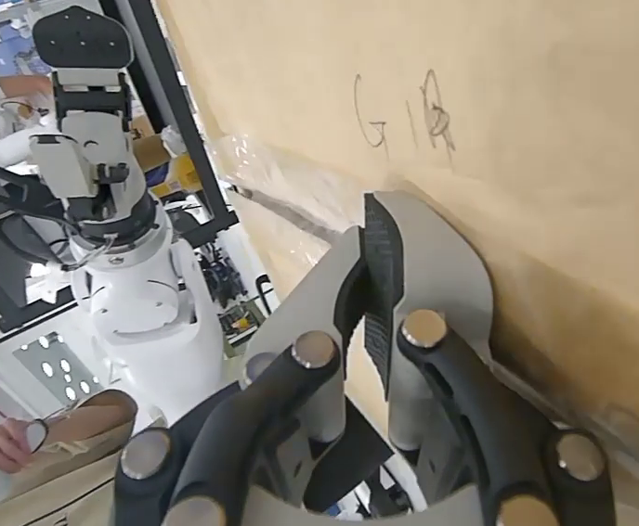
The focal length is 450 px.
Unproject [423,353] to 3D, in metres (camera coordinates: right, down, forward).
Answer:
(0.018, 0.016, 0.081)

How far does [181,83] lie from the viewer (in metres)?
0.600

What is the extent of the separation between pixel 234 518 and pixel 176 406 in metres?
0.487

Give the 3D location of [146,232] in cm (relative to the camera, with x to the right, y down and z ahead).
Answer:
(-13.9, -2.5, 38.8)

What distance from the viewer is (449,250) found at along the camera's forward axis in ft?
0.333

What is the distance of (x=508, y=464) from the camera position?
0.068 m

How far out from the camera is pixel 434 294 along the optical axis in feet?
0.315

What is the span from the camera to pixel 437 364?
0.079 meters

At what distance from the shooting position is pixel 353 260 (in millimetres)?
109

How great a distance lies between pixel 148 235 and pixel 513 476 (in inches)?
14.55

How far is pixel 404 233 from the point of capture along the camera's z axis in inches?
3.99

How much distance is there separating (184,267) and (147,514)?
390 millimetres

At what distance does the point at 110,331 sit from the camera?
1.494 feet

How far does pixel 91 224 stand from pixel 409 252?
30.9 cm

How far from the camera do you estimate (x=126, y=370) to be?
1.577 ft

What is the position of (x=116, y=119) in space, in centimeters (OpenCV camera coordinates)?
(-14.4, -10.1, 32.8)
